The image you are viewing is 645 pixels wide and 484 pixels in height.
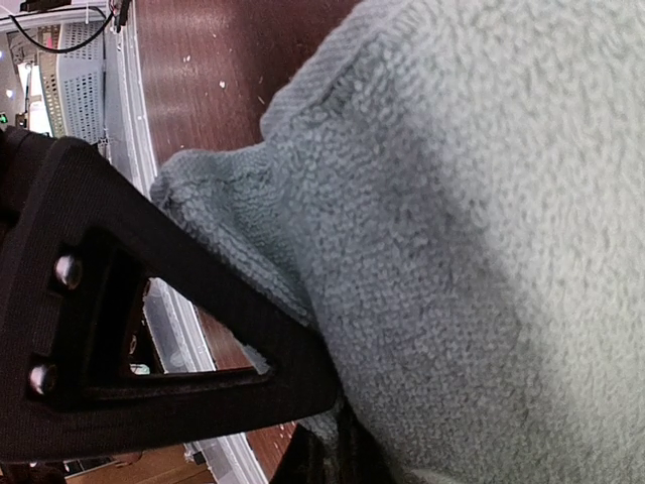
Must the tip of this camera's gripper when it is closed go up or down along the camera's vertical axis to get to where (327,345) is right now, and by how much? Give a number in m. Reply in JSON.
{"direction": "up", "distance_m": 0.029}

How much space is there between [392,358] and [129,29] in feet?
1.35

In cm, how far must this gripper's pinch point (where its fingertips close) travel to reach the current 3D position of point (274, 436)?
10.8

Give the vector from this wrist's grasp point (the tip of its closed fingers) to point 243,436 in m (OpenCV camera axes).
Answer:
(-0.071, 0.106, 0.151)

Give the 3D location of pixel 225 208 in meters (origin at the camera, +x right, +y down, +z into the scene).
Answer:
(-0.026, -0.008, 0.083)

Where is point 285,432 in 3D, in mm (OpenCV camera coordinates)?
(-22, 101, 159)

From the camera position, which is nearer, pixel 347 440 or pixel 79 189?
pixel 79 189

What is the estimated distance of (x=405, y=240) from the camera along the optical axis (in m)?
0.06

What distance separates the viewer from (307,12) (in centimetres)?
7.5

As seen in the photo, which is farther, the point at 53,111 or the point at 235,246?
the point at 53,111

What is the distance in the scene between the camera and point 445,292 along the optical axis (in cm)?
6.0

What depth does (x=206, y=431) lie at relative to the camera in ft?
0.20

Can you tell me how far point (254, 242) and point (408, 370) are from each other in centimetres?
4.8

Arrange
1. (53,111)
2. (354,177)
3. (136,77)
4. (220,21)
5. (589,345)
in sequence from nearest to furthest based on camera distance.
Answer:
(589,345) < (354,177) < (220,21) < (136,77) < (53,111)

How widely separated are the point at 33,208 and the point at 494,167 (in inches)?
3.20

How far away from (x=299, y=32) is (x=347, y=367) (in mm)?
86

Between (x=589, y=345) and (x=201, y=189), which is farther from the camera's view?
(x=201, y=189)

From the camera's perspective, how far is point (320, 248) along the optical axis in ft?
0.24

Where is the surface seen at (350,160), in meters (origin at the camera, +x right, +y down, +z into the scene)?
(0.004, -0.015, 0.065)

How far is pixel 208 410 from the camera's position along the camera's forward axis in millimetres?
62

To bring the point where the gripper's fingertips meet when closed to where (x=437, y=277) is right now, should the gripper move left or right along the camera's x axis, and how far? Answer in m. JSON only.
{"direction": "right", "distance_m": 0.019}

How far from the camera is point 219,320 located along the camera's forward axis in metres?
0.07

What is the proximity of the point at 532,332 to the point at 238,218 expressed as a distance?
0.234 feet

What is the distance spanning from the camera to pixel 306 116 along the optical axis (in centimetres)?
6.7

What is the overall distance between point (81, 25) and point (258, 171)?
83.7cm

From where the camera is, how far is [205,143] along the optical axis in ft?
0.49

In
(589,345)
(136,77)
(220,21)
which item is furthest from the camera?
(136,77)
